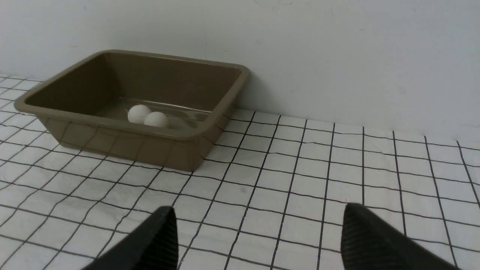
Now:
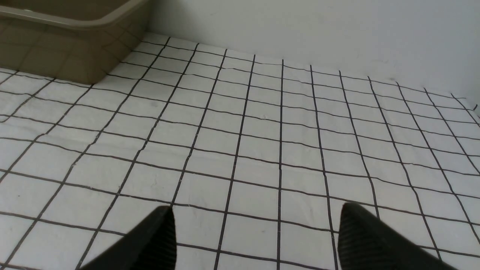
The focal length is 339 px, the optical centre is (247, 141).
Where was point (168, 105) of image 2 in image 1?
[255, 190]
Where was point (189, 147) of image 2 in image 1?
[276, 239]
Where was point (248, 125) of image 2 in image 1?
[330, 210]
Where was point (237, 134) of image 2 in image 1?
[319, 222]
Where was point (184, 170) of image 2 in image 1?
[272, 265]
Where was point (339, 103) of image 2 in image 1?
[425, 178]
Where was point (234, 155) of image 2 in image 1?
[317, 247]
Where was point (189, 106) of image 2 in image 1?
[274, 190]
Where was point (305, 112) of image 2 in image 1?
[388, 192]
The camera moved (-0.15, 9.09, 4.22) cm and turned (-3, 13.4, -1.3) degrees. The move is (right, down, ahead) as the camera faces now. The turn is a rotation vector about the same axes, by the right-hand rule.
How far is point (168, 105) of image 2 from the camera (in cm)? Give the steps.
In image 1: (255, 190)
Lens distortion: small
Without the rotation = (255, 190) rotated by (3, -13.4, 1.3) degrees = (174, 172)
Shift in y = 172 - 105 = 67 px
Pixels from centre = 172 - 141 = 31 px
Depth = (focal length * move down - pixels from centre * move ahead) / shift = (339 * 9.09 - 31 * 4.22) / 67 = (3081.51 - 130.82) / 67 = 2950.69 / 67 = 44.0 cm
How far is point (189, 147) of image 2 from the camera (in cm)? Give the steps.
In image 1: (276, 239)
Lens distortion: small
Without the rotation = (276, 239) rotated by (3, -13.4, 1.3) degrees = (194, 220)
Shift in y = 220 - 147 = 73 px
Pixels from centre = 220 - 141 = 79 px
Depth = (focal length * move down - pixels from centre * move ahead) / shift = (339 * 9.09 - 79 * 4.22) / 73 = (3081.51 - 333.38) / 73 = 2748.13 / 73 = 37.6 cm
